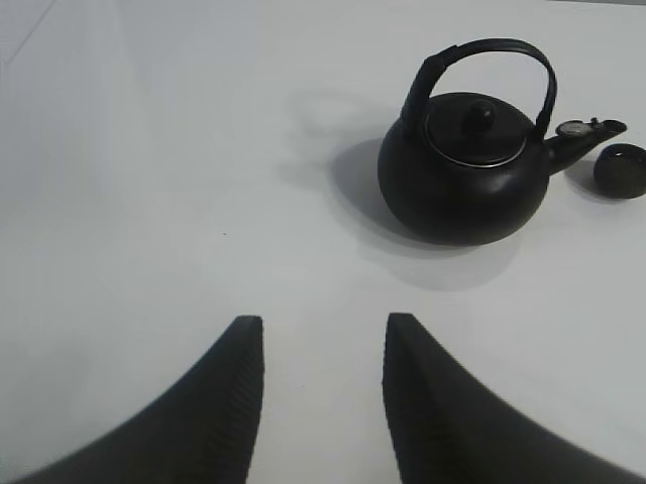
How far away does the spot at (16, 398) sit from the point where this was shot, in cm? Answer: ~33.5 cm.
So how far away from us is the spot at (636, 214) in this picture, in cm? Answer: ~40.2 cm.
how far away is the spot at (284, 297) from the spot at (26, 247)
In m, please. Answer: ~0.214 m.
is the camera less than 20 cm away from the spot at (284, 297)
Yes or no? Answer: No.
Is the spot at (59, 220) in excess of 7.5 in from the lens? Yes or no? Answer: Yes.
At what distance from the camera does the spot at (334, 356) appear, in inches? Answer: ~13.6 in.
